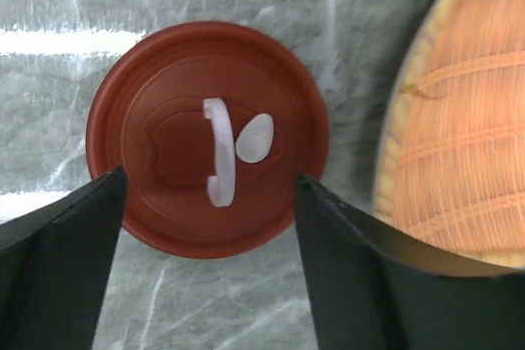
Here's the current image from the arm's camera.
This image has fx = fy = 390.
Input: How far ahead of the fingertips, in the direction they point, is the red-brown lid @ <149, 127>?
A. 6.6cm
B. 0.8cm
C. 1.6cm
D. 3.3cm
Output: D
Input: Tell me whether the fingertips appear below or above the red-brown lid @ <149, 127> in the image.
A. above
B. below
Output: B
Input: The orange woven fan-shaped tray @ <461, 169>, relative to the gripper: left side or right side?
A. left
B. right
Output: B
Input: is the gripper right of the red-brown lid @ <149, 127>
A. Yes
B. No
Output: A
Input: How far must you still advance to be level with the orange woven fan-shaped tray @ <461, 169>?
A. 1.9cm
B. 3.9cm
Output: B
